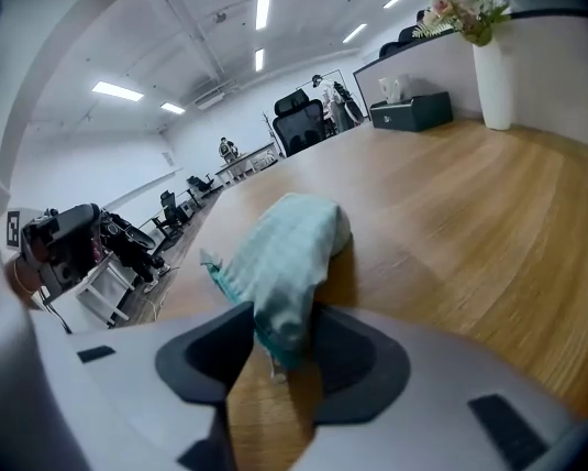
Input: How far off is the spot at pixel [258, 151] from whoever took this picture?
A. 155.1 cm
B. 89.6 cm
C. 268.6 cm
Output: C. 268.6 cm
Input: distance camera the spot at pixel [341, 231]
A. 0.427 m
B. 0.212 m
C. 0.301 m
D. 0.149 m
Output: D. 0.149 m
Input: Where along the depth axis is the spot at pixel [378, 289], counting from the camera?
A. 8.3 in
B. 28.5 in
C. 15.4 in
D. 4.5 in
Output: D. 4.5 in
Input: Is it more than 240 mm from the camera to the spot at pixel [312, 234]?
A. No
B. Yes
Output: A. No
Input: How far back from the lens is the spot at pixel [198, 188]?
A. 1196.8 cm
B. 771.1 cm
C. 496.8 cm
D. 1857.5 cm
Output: C. 496.8 cm
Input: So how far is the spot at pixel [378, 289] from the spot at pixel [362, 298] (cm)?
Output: 1.4 cm.
